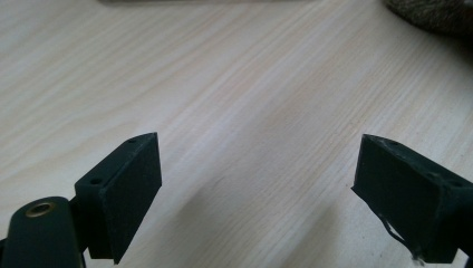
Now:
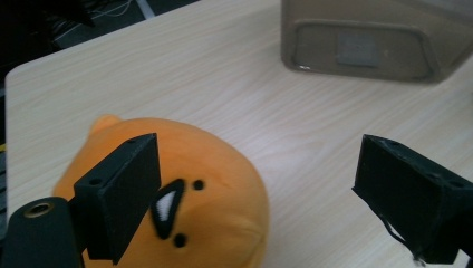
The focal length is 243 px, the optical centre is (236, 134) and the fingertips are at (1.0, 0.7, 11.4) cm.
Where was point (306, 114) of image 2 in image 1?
[116, 75]
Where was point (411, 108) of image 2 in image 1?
[288, 37]
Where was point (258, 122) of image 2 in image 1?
[26, 103]
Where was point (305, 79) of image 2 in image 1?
[126, 15]
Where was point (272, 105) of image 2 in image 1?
[59, 69]
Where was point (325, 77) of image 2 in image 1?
[159, 7]
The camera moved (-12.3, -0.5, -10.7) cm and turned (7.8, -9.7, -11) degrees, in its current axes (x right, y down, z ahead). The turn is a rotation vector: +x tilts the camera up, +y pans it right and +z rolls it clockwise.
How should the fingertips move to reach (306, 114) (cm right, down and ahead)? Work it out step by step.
In image 1: (116, 75)
Lens distortion: small
With the camera's turn undone = (116, 75) rotated by (-7.8, 9.7, 11) degrees = (175, 95)
Shift in x = 175 − 306 = -131 px
Pixels from centre = 175 − 236 = -61 px
Depth = (focal length × move right − pixels from centre × move ahead) / shift = (243 × (-12.3) − (-61) × (-10.7)) / (-131) = (-2988.9 − 652.7) / (-131) = -3641.6 / (-131) = 27.8 cm
Right of the camera = (x − centre x) × depth / focal length = (306 − 236) × 27.8 / 243 = 8.0 cm
Down from the camera = (y − centre y) × depth / focal length = (114 − 134) × 27.8 / 243 = -2.3 cm
From the fingertips = (right, down, depth) − fingertips = (8.0, -2.3, 27.8) − (1.0, 0.7, 11.4) = (7.0, -3.0, 16.4) cm
Between the fingers? no
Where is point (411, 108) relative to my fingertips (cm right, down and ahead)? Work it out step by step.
In image 1: (288, 37)
Lens distortion: small
With the camera's turn undone = (288, 37) rotated by (-7.8, 9.7, 11) degrees = (345, 85)
Shift in x = 345 − 411 = -66 px
Pixels from centre = 345 − 236 = 109 px
Depth = (focal length × move right − pixels from centre × move ahead) / shift = (243 × (-12.3) − 109 × (-10.7)) / (-66) = (-2988.9 − (-1166.3)) / (-66) = -1822.6 / (-66) = 27.6 cm
Right of the camera = (x − centre x) × depth / focal length = (411 − 236) × 27.6 / 243 = 19.9 cm
Down from the camera = (y − centre y) × depth / focal length = (108 − 134) × 27.6 / 243 = -3.0 cm
From the fingertips = (right, down, depth) − fingertips = (19.9, -3.0, 27.6) − (1.0, 0.7, 11.4) = (18.9, -3.7, 16.2) cm
Between the fingers? no
